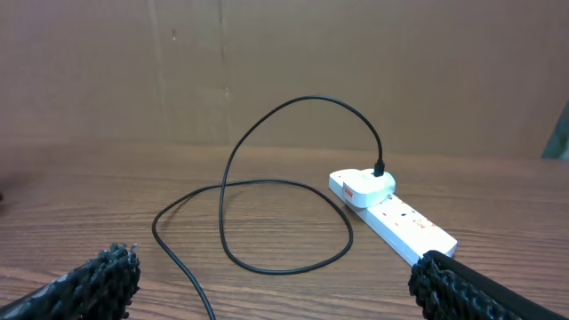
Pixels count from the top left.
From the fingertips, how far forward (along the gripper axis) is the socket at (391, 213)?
240 mm forward.
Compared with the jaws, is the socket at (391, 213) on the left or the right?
Right.
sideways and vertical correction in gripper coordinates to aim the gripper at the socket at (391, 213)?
141 mm right, then 149 mm down.
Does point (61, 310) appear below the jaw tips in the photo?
Yes.
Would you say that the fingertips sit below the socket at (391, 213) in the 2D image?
Yes.
